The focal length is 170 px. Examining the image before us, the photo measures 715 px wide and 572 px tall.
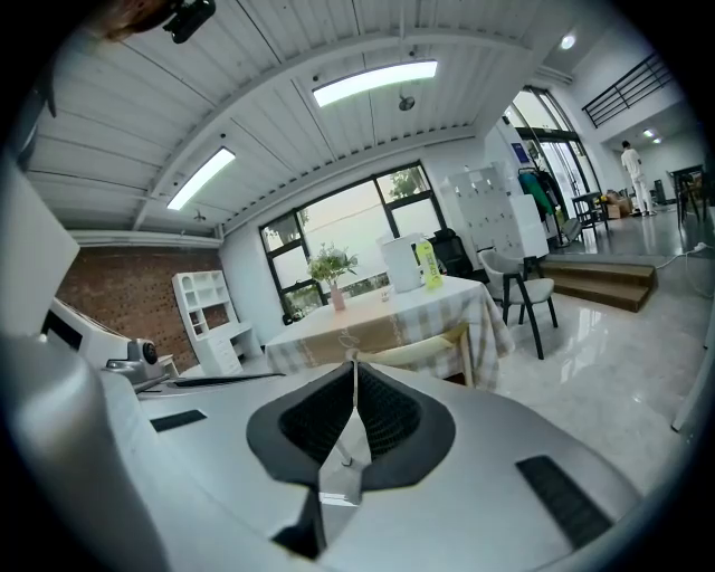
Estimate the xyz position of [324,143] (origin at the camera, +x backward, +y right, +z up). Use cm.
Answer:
(-201.0, -48.4, 205.4)

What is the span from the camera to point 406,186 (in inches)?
109.22

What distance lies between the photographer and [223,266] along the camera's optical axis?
3173 millimetres

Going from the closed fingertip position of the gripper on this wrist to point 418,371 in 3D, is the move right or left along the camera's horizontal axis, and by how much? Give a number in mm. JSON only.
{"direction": "right", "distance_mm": 228}

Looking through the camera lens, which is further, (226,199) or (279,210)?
(279,210)

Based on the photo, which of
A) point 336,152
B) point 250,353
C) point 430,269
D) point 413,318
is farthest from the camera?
point 250,353

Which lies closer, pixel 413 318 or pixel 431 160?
pixel 413 318

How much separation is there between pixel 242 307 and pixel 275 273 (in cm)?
104.8

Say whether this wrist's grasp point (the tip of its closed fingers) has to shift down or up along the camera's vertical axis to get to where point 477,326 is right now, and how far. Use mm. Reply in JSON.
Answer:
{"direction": "down", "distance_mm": 84}

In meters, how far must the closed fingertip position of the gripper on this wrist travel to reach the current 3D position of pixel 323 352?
0.482

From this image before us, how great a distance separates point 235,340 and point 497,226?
4948mm

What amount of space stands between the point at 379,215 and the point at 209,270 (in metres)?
3.640

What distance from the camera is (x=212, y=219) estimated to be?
262.9cm

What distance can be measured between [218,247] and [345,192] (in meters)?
3.052

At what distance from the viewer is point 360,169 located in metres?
2.606

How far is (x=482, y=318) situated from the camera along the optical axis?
0.456 m

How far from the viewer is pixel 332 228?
3072 millimetres

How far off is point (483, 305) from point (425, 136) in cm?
324.2

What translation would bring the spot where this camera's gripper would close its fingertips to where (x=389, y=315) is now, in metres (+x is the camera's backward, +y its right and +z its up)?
(-0.390, 0.102, -0.043)

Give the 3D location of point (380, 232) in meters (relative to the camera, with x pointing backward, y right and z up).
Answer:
(-2.946, 0.410, 0.924)

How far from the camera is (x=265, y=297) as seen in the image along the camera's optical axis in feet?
10.135

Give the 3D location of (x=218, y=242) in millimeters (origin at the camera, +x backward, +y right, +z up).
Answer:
(-2896, -2935, 866)

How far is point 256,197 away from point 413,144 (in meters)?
2.968

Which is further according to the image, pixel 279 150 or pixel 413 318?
pixel 279 150

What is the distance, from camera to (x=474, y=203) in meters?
1.934

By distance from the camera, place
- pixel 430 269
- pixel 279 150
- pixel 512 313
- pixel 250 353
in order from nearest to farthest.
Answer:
pixel 430 269, pixel 512 313, pixel 279 150, pixel 250 353

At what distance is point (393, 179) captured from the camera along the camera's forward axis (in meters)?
2.795
